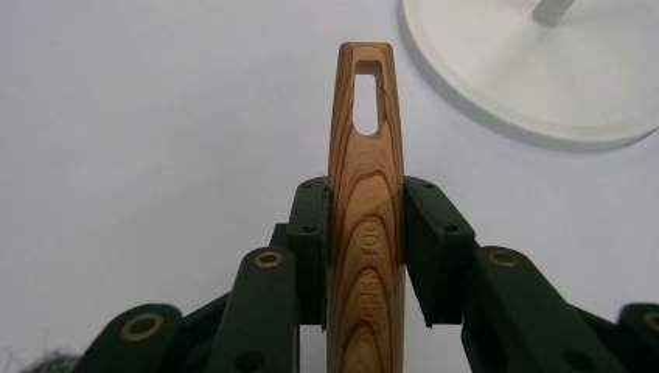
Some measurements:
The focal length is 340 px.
Q1. From this vantage point, how far off is the tall white hanging stand at (536, 70)? (Unit: millimeters) A rough figure will do. Spell it out.
A1. Two hundred nineteen millimetres.

Q2. In this picture, how far from the camera is the spot at (487, 258)? (Unit: millimeters) A rough figure will do. Spell it out.
A2. Seventy millimetres.

Q3. Range to the spot at (216, 173)? (Unit: millimeters) A rough figure will do. Spell it out.
A3. One hundred seventy-eight millimetres.

